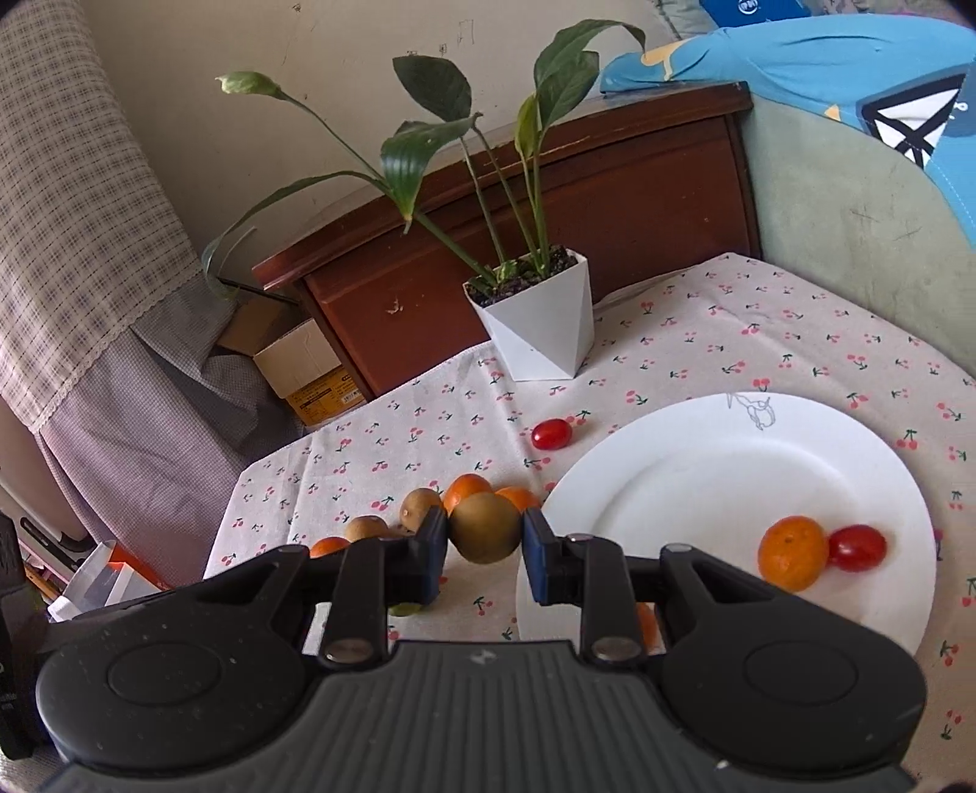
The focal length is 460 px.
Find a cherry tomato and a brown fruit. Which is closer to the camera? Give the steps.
Cherry tomato: at (554, 433), depth ~ 29.0 cm
Brown fruit: at (486, 521), depth ~ 12.9 cm
Depths: 12.9 < 29.0
Answer: brown fruit
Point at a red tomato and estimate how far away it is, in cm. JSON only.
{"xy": [859, 549], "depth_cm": 13.3}
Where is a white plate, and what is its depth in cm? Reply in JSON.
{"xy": [706, 472], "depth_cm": 22.2}
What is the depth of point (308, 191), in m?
0.685
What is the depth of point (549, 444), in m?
0.292
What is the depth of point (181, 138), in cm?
58.0
